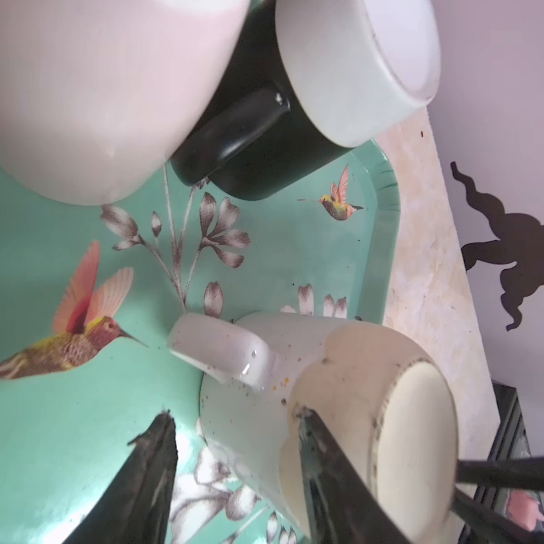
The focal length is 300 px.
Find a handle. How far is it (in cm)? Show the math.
Pixel: (221, 348)
Edge pixels: (172, 330), (270, 371)
Apparent size = √((270 - 172)² + (371 - 330)²) = 106 px
True size ≈ 4.5 cm
Depth = focal length × true size / apparent size = 300 × 4.5 / 106 = 12.7 cm
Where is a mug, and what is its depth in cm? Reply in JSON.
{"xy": [279, 363], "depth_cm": 12.7}
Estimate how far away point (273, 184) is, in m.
0.174
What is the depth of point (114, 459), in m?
0.141
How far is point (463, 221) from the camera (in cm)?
45.9
